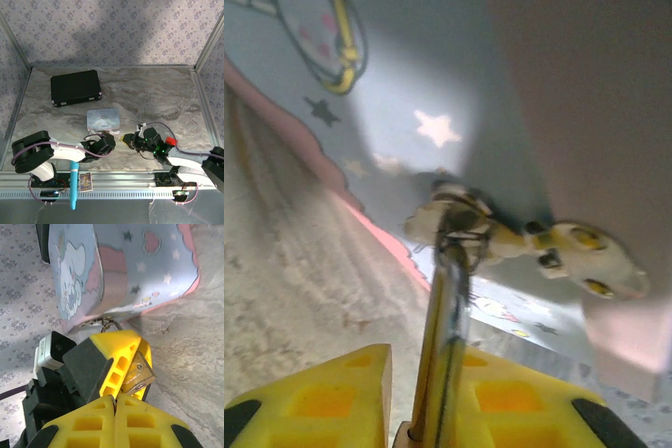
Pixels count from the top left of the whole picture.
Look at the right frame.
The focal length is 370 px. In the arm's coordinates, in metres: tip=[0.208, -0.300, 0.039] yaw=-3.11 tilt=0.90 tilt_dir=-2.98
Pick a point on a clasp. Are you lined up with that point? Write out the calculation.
Clasp: at (515, 238)
Where the gripper would land if lowered vertically: (346, 325)
Error right in the image ≈ -0.008 m (measured parallel to the ground, though from here the point appears right of the landing spot)
Error up in the image ≈ 0.042 m
Image right, in the arm's axes = (cos(yaw), sin(yaw)) = (cos(-3.11), sin(-3.11)) = (-1.000, -0.032)
Image up, in the arm's axes = (-sin(yaw), cos(yaw)) = (0.032, -1.000)
Move = error right × image right + error up × image up = -0.008 × (-1.000, -0.032) + 0.042 × (0.032, -1.000) = (0.009, -0.042) m
Target = tip + move = (0.208, -0.300) + (0.009, -0.042) = (0.217, -0.342) m
Length of the move = √(0.009² + (-0.042)²) = 0.043 m
Lined up (within 0.02 m)? 0.043 ≥ 0.02, so no
